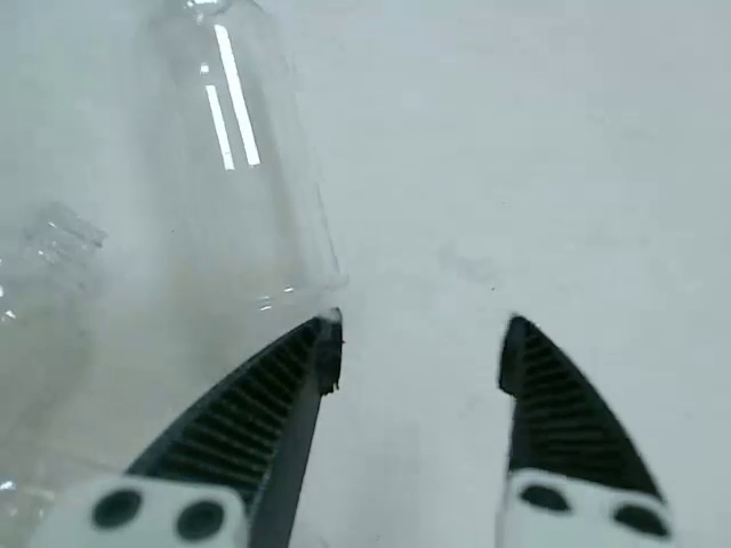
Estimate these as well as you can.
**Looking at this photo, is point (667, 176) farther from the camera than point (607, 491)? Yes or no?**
Yes.

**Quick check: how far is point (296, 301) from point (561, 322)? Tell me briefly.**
Estimated: 103 mm.

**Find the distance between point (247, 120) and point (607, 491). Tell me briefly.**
Looks like 173 mm.

